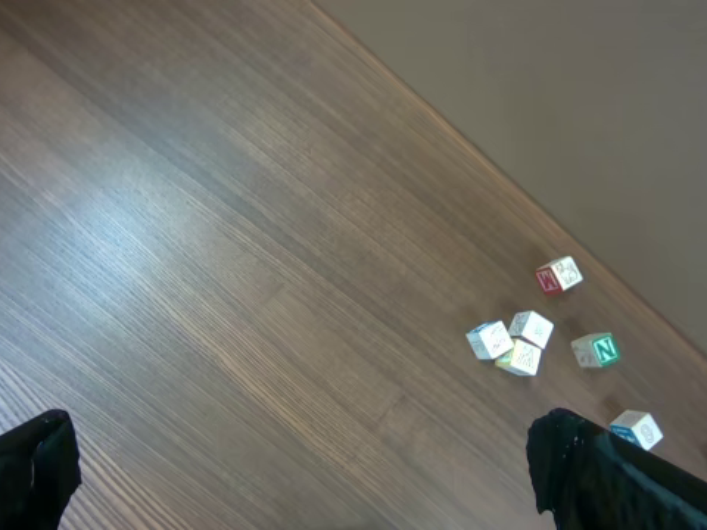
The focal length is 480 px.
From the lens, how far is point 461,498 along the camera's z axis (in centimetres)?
48.8

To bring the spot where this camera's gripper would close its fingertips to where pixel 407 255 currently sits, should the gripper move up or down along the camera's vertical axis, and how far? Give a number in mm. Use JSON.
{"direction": "up", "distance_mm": 44}

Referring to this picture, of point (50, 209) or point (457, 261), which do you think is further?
point (457, 261)

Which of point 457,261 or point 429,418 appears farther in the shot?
point 457,261

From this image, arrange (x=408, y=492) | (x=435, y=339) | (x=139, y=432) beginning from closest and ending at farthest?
(x=139, y=432) → (x=408, y=492) → (x=435, y=339)

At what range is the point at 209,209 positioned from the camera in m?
0.480

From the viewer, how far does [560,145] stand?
53.0cm

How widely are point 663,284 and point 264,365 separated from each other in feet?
1.531

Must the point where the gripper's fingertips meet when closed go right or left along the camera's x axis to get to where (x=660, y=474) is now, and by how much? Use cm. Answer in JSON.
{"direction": "right", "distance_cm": 5.2}

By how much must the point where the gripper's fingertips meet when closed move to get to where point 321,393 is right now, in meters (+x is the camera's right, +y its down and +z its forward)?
(-0.023, 0.093, 0.376)

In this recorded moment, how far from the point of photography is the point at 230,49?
1.732 feet

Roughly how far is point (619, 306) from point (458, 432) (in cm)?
26.1

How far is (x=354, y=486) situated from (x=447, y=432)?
11.1 cm

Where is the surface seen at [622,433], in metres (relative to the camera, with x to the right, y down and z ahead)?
(0.288, 0.182, 0.536)

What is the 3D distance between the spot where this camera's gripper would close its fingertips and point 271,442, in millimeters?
383

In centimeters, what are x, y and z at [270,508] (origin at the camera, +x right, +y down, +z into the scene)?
(-7.7, 22.5, 43.3)

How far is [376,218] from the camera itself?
531mm

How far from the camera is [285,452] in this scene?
44.8 cm

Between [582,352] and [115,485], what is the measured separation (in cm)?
50.0

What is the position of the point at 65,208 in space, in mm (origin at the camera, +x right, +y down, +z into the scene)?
(-279, -55, 439)

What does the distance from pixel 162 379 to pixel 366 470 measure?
0.703 ft

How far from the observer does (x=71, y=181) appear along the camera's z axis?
1.463ft

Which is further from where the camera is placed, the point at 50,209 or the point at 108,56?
the point at 108,56

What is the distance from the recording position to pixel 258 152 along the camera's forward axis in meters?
0.509

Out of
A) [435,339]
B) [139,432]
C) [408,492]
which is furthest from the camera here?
[435,339]

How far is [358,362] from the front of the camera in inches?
19.23

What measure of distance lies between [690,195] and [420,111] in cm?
28.7
